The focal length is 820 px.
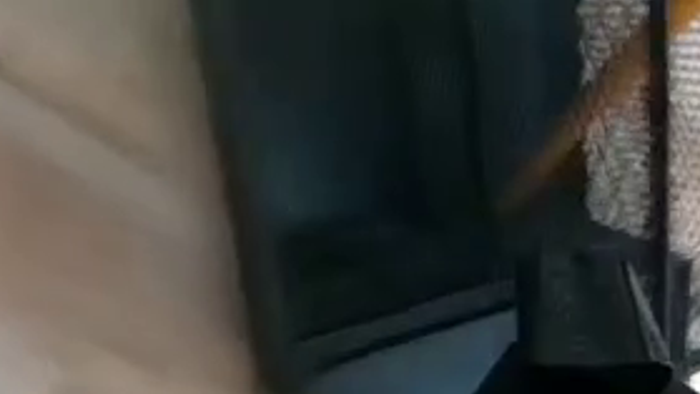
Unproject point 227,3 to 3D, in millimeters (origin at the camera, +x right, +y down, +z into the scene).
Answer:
(-26, -43, 192)

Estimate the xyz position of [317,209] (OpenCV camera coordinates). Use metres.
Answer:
(-0.007, 0.003, 0.211)

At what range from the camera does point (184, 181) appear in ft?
0.67

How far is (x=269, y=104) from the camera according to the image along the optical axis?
201 mm

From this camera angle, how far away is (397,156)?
0.22 meters

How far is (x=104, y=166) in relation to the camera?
0.642 feet

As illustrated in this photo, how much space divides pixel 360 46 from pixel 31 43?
0.07 meters

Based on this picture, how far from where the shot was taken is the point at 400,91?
0.21m

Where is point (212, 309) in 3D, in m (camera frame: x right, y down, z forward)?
(-0.033, 0.028, 0.212)

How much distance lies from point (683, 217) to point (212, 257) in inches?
6.19

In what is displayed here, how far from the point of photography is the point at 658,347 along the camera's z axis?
0.09 metres

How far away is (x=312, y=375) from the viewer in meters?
0.22

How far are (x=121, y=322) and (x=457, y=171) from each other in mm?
92

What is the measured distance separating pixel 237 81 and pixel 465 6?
2.39 inches

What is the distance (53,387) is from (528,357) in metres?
0.14

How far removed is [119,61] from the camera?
7.57 inches

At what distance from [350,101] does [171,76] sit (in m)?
0.04

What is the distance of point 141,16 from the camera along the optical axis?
0.630 feet
